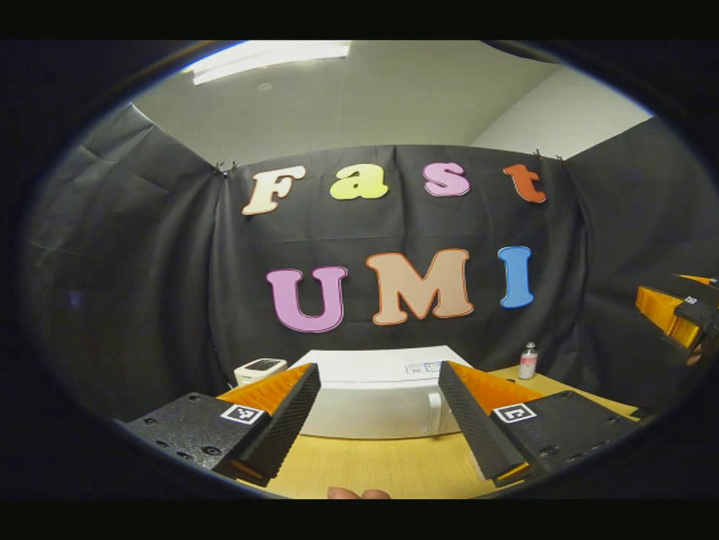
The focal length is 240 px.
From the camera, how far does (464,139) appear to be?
1.70 meters

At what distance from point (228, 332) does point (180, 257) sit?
1.267 ft

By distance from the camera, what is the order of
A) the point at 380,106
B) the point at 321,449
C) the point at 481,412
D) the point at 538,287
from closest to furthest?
1. the point at 481,412
2. the point at 321,449
3. the point at 538,287
4. the point at 380,106

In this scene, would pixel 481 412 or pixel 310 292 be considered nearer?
pixel 481 412

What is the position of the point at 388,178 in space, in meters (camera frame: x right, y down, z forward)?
(0.105, -0.400, 0.851)

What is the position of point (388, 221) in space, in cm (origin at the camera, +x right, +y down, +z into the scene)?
(10.2, -19.8, 83.9)

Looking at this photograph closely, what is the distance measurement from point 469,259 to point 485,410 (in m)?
0.78

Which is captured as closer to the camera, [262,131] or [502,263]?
[502,263]

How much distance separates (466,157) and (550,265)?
0.62 meters

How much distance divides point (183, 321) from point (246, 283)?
1.047 feet

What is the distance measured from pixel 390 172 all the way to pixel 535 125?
1.29 m

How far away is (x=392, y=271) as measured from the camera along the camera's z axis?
0.81 meters

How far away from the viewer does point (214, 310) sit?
2.707 ft

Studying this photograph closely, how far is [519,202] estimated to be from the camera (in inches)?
30.33

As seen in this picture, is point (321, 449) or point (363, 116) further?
point (363, 116)

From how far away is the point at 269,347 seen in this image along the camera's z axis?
0.83 m

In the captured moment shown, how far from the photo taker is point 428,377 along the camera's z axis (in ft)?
1.33

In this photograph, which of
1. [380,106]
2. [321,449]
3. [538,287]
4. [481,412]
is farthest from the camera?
[380,106]

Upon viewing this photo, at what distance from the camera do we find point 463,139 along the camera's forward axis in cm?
171.1

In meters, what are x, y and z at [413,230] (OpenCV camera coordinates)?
(0.189, -0.160, 0.826)

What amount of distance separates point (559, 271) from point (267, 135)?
7.638 ft

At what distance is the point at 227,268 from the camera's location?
2.837 ft

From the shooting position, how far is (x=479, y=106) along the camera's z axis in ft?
4.04
